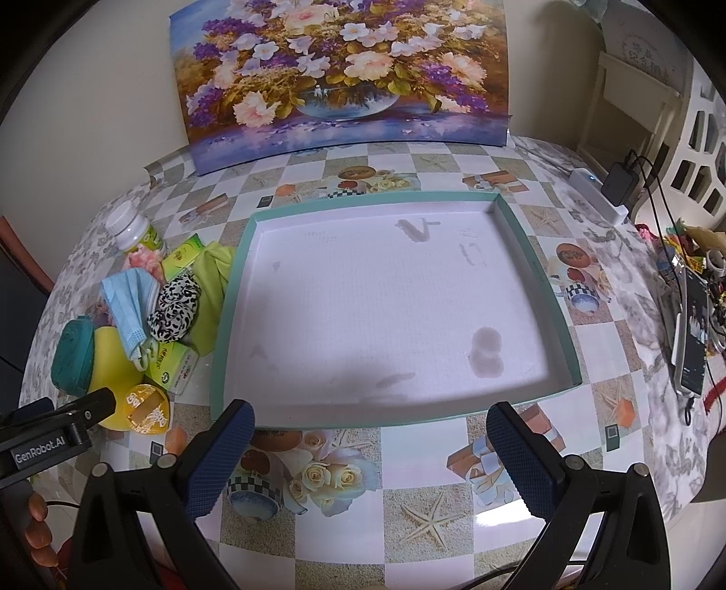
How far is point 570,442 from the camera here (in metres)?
0.174

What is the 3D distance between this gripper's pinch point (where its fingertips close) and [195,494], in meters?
0.090

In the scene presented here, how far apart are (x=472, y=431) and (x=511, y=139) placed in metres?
0.535

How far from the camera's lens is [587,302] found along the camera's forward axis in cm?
23.6

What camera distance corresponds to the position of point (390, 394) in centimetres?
21.0

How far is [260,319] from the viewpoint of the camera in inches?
9.89

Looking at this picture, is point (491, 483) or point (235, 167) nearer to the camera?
point (491, 483)

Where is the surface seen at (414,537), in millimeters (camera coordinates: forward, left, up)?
(156, -34, -159)

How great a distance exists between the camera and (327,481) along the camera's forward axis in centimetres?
18.2

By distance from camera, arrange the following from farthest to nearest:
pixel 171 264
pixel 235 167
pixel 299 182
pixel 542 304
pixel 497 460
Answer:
pixel 235 167 > pixel 299 182 > pixel 171 264 > pixel 542 304 > pixel 497 460

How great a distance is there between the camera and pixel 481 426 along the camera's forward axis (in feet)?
0.632

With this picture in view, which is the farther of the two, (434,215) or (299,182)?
(299,182)

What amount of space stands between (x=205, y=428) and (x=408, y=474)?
177mm

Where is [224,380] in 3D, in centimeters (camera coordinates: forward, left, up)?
(20.9, 12.1, -5.1)

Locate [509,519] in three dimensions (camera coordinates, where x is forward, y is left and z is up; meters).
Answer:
(0.152, -0.108, -0.153)

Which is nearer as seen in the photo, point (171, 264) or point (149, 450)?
point (149, 450)

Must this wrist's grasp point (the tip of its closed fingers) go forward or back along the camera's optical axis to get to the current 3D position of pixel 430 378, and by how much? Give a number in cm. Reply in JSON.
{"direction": "forward", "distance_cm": 8.4}

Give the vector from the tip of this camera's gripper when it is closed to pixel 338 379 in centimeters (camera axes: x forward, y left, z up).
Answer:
(9.0, 2.4, -1.1)

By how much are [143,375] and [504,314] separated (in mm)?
373

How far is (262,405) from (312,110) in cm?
44.7

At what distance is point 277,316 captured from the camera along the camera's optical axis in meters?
0.252

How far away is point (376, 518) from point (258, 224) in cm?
31.9

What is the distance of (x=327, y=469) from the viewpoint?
0.187m

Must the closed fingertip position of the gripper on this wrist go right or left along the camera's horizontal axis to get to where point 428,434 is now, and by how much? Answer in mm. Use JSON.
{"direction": "right", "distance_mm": 45}

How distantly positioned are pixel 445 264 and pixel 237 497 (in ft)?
0.937

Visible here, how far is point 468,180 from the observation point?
33.7 centimetres

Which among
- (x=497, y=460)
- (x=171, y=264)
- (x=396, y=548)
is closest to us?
(x=396, y=548)
